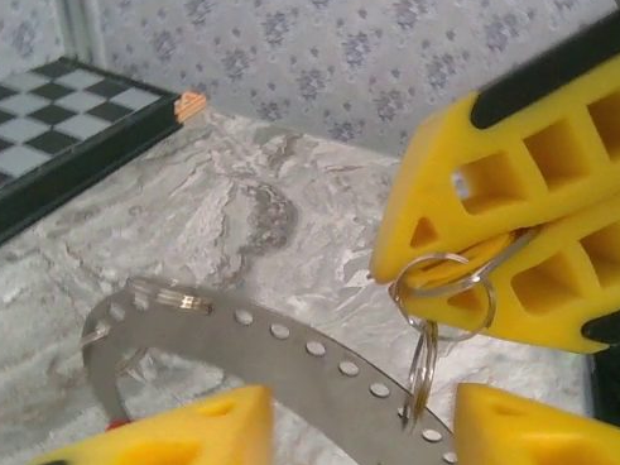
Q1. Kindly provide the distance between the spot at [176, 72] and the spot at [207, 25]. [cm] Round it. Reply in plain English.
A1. The 3D distance between the spot at [176, 72] and the spot at [207, 25] comes to 10 centimeters.

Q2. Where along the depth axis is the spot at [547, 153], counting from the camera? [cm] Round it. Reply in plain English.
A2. The camera sees the spot at [547, 153] at a depth of 8 centimeters.

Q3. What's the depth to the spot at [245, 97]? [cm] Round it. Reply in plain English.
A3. In camera coordinates, the spot at [245, 97] has a depth of 76 centimeters.

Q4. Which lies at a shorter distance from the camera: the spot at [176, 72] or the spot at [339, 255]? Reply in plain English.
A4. Out of the spot at [176, 72] and the spot at [339, 255], closest to the camera is the spot at [339, 255].

